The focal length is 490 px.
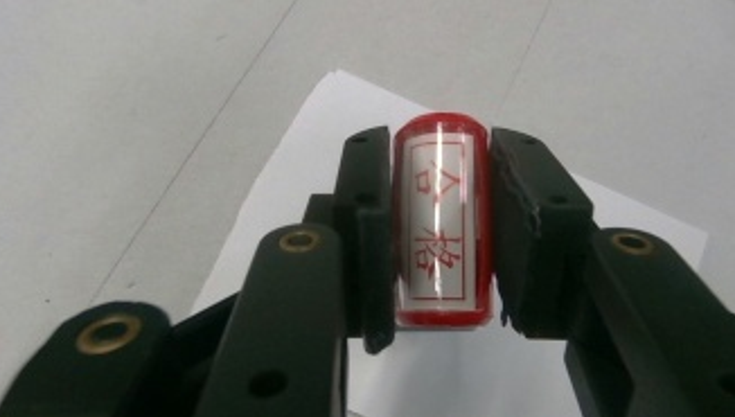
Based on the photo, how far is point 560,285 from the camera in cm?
8.5

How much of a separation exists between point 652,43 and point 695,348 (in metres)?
0.171

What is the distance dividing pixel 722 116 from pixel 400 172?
14.7 cm

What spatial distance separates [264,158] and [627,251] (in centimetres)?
12.9

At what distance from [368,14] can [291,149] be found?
0.064 meters

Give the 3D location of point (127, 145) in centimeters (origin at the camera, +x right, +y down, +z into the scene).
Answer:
(-8.4, -2.2, 17.8)

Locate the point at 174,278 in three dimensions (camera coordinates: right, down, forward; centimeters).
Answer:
(-6.2, 2.3, 16.3)

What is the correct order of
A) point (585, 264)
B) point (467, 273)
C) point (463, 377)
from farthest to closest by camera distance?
1. point (463, 377)
2. point (467, 273)
3. point (585, 264)

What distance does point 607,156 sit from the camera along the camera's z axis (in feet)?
0.561

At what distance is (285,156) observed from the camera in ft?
0.571

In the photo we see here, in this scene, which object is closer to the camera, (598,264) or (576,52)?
(598,264)

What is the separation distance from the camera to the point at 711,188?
167 millimetres

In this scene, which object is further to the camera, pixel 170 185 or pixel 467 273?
pixel 170 185

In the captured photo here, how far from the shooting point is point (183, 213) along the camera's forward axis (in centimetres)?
17.0

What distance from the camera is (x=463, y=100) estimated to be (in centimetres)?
17.9

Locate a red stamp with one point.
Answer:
(443,222)

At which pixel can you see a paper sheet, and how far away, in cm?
[515,395], 14.7 cm

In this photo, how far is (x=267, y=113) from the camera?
0.180 m

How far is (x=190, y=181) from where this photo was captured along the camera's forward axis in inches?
6.82
